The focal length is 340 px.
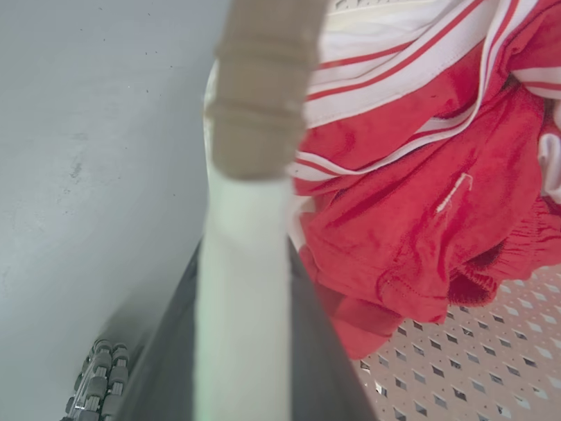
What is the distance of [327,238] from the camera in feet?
0.682

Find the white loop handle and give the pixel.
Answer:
(241, 299)

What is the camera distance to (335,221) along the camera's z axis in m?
0.207

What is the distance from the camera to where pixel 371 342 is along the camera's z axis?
234mm

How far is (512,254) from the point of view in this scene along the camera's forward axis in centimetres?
25.5

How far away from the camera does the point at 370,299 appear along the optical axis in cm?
23.0

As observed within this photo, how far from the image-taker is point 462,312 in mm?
264
